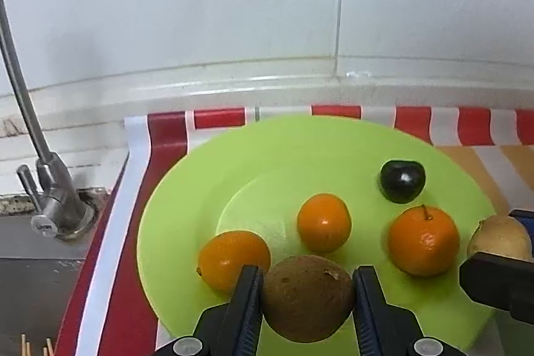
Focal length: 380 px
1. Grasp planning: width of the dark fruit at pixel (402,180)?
about 3.1 centimeters
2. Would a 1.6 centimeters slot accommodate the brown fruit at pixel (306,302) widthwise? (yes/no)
no
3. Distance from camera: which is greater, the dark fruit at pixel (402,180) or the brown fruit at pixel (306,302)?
the dark fruit
